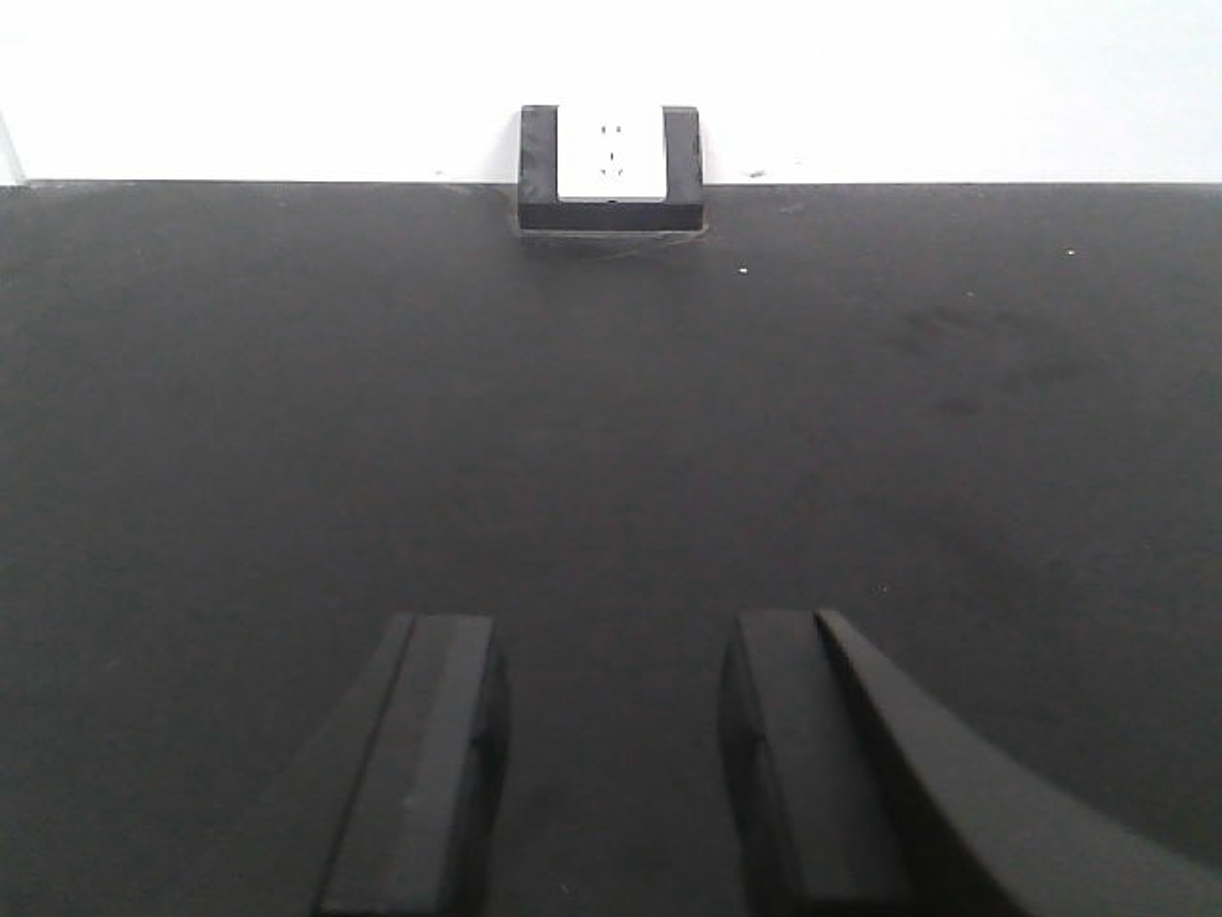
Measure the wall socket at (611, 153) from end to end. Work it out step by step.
Physical size ~ 8.5 cm
Edge pixels: (556, 153), (665, 153)
Size in pixels = 665 - 556 = 109 px
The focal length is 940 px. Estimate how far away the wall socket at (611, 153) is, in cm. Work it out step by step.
Distance from the camera = focal length * physical size / size in pixels = 940 * 8.5 / 109 = 73.3 cm
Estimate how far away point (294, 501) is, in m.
0.49
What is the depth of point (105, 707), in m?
0.39
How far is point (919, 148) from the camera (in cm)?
79.5
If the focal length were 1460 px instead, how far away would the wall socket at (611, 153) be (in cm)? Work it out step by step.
Distance from the camera = focal length * physical size / size in pixels = 1460 * 8.5 / 109 = 113.9 cm
